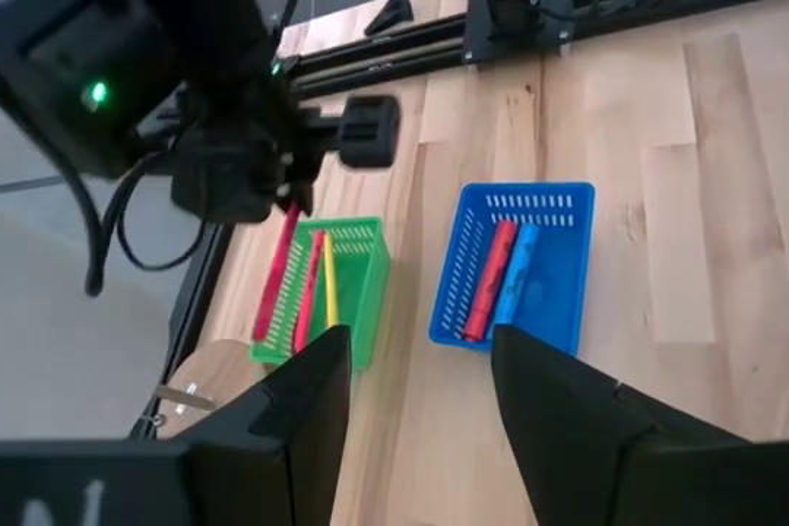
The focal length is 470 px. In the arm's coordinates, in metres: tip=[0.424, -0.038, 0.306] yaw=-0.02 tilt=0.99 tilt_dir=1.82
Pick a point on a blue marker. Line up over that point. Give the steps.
Blue marker: pixel (522, 254)
Where the gripper would land: (554, 507)
Offset right in the image ~ 0.013 m, after correcting for the viewing angle (in raw pixels, the point is left of the landing spot)
Offset up in the image ~ 0.201 m
Image right, in the arm's axes = (cos(yaw), sin(yaw)) = (cos(-0.02), sin(-0.02)) = (1.000, -0.020)
Image up, in the arm's axes = (-sin(yaw), cos(yaw)) = (0.020, 1.000)
Move = offset right * image right + offset up * image up = 0.013 * (1.000, -0.020) + 0.201 * (0.020, 1.000) = (0.017, 0.201) m
Goal = tip + move = (0.424, -0.038) + (0.017, 0.201) = (0.441, 0.163) m
Length of the move = sqrt(0.017**2 + 0.201**2) = 0.202 m
Lined up before the move (within 0.02 m)? 0.202 >= 0.02, so no
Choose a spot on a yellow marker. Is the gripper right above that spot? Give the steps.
Yellow marker: pixel (328, 238)
Where the gripper would land: (554, 507)
Offset right in the image ~ -0.175 m
Offset up in the image ~ 0.257 m
Image right, in the arm's axes = (cos(yaw), sin(yaw)) = (cos(-0.02), sin(-0.02)) = (1.000, -0.020)
Image up, in the arm's axes = (-sin(yaw), cos(yaw)) = (0.020, 1.000)
Move = offset right * image right + offset up * image up = -0.175 * (1.000, -0.020) + 0.257 * (0.020, 1.000) = (-0.170, 0.261) m
Goal = tip + move = (0.424, -0.038) + (-0.170, 0.261) = (0.254, 0.223) m
Length of the move = sqrt((-0.170)**2 + 0.261**2) = 0.311 m
Lined up (within 0.02 m)? 0.311 >= 0.02, so no
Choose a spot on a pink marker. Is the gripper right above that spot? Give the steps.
Pink marker: pixel (279, 263)
Where the gripper would land: (554, 507)
Offset right in the image ~ -0.227 m
Offset up in the image ~ 0.234 m
Image right, in the arm's axes = (cos(yaw), sin(yaw)) = (cos(-0.02), sin(-0.02)) = (1.000, -0.020)
Image up, in the arm's axes = (-sin(yaw), cos(yaw)) = (0.020, 1.000)
Move = offset right * image right + offset up * image up = -0.227 * (1.000, -0.020) + 0.234 * (0.020, 1.000) = (-0.222, 0.239) m
Goal = tip + move = (0.424, -0.038) + (-0.222, 0.239) = (0.202, 0.201) m
Length of the move = sqrt((-0.222)**2 + 0.239**2) = 0.326 m
Lined up (within 0.02 m)? 0.326 >= 0.02, so no
